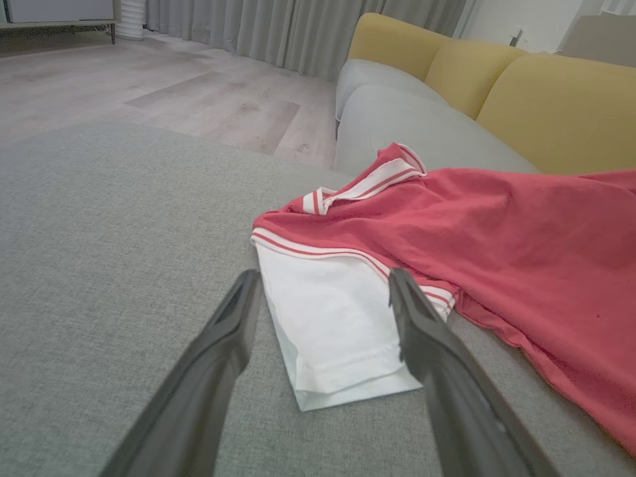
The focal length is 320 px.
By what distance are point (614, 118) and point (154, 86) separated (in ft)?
6.64

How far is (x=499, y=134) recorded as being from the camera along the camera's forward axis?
1.29 meters

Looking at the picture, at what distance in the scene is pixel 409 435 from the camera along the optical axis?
16.6 centimetres

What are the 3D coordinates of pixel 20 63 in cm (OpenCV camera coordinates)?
(-151.1, -89.4, 161.6)

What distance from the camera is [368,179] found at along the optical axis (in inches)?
12.02

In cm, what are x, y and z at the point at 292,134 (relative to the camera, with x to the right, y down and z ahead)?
(-13.3, -54.7, 171.9)

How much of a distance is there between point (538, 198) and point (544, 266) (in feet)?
0.20

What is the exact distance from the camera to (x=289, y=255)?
24.7cm

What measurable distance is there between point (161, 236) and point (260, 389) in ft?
0.45

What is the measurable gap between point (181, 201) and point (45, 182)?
0.372 ft

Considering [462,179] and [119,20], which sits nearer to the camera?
[462,179]

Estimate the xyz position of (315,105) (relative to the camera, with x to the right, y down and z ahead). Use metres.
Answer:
(-0.021, -0.966, 2.375)

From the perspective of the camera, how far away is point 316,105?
238.5 cm

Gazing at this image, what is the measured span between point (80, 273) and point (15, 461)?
4.16 inches

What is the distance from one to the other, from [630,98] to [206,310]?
41.77 inches

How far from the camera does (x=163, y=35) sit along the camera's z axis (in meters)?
3.29

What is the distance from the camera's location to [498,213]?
28.3 cm

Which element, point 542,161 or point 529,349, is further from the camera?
point 542,161

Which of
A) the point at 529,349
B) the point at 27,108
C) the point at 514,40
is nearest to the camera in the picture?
the point at 529,349

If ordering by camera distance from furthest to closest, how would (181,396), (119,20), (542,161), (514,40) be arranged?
(119,20) → (514,40) → (542,161) → (181,396)

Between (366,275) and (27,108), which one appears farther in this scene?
(27,108)

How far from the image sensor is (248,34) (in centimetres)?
329.7

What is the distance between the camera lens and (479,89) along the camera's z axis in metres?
1.55
